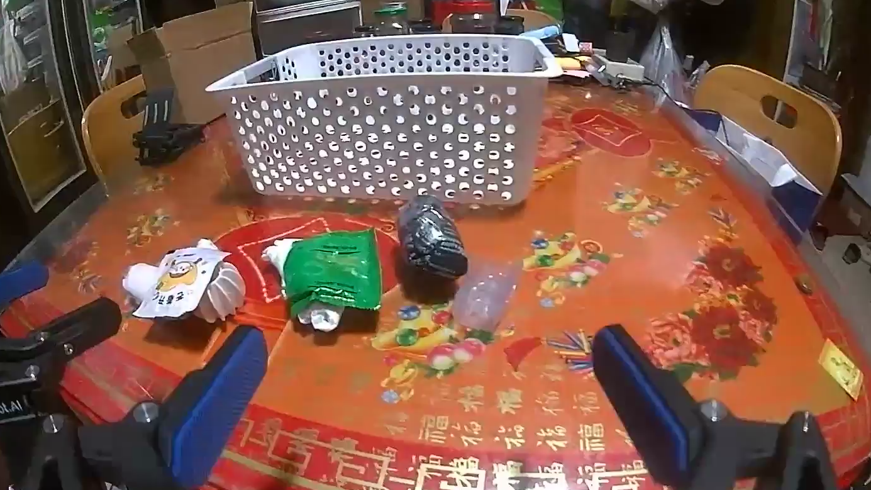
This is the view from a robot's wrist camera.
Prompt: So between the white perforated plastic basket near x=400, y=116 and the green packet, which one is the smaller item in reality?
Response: the green packet

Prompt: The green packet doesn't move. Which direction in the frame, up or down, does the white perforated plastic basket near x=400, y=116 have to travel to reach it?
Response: down

